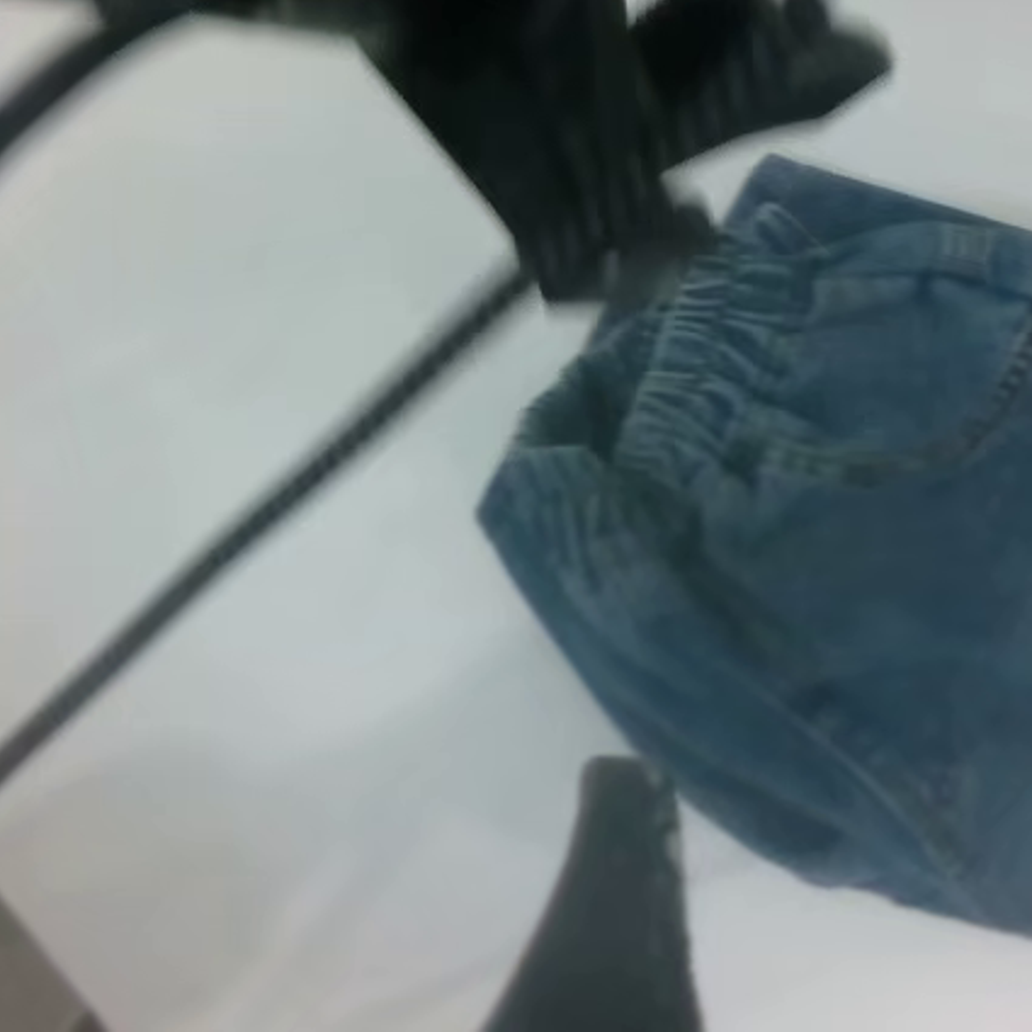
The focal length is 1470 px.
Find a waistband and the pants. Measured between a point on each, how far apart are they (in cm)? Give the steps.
Waistband: at (715, 341), depth ≈ 53.3 cm
Pants: at (957, 571), depth ≈ 47.4 cm
Offset in the image plane ≈ 10.5 cm
Depth offset = 53.3 − 47.4 = 5.9 cm
Straight-line distance = √(offset in the image plane² + depth offset²) = √(10.5² + 5.9²) = 12.0 cm
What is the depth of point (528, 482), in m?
0.556
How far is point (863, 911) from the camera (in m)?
0.494
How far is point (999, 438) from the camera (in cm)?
48.6
